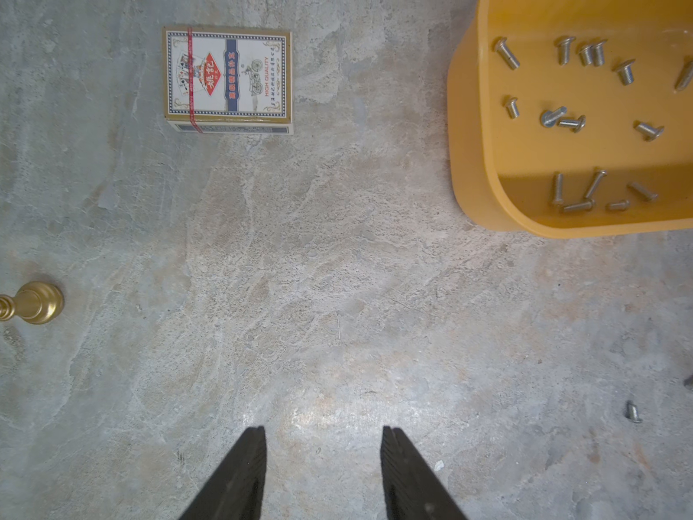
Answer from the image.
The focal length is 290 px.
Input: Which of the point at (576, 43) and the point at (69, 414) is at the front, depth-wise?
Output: The point at (69, 414).
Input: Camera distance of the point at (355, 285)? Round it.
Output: About 0.23 m.
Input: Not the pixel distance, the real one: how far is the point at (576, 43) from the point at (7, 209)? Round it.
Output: About 0.44 m.
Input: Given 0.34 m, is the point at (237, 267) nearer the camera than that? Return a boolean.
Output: True
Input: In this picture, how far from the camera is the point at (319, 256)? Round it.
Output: About 0.22 m.
